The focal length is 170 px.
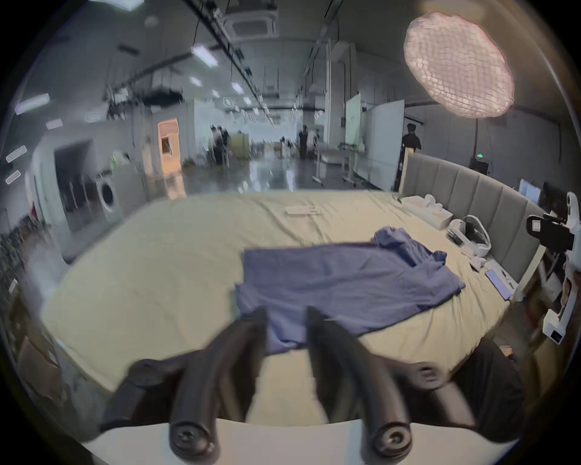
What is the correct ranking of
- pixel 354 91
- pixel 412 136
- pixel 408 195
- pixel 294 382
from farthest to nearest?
pixel 354 91 > pixel 412 136 > pixel 408 195 > pixel 294 382

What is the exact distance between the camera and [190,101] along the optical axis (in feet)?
15.368

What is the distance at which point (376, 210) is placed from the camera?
0.837 metres

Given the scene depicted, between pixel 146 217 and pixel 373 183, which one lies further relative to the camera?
pixel 373 183

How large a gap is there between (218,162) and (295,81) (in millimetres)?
4667

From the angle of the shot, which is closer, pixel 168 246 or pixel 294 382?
pixel 294 382

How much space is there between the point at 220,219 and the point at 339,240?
49.2 cm

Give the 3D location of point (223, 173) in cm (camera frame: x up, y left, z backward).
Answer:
(168.7, 188.4, -440.6)

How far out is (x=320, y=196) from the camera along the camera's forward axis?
1.006 meters

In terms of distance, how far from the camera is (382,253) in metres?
0.509

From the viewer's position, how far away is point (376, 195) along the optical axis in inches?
42.84

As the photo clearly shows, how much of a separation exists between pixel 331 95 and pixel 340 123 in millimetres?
1095

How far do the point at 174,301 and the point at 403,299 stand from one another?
54.2 cm

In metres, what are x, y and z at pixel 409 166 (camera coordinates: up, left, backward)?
(0.520, -0.919, -1.061)

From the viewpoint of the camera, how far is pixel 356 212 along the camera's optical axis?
80.9 cm

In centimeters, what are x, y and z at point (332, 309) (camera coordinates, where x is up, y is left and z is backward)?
(-15.7, -8.7, -32.7)

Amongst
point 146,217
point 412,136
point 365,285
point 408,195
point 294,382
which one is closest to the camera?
point 294,382

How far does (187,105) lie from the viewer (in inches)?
186.03

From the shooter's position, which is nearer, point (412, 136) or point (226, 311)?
point (226, 311)

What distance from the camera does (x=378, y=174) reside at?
10.383 feet

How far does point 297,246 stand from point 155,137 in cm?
812.0

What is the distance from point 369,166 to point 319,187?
1.529 m

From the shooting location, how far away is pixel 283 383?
0.199 metres
